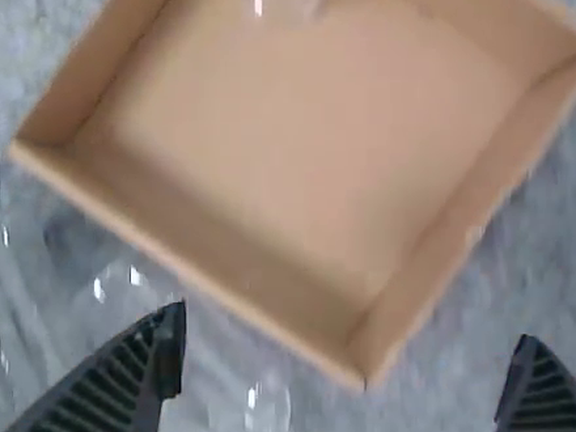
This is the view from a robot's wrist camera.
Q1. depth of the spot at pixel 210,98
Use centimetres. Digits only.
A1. 26.3

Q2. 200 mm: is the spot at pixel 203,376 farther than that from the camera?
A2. Yep.

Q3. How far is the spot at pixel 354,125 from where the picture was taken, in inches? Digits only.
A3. 10.5

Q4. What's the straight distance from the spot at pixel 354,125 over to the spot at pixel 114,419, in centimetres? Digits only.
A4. 19.4

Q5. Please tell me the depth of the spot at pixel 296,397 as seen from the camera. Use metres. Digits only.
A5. 0.259

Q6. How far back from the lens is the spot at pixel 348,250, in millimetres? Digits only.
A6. 262

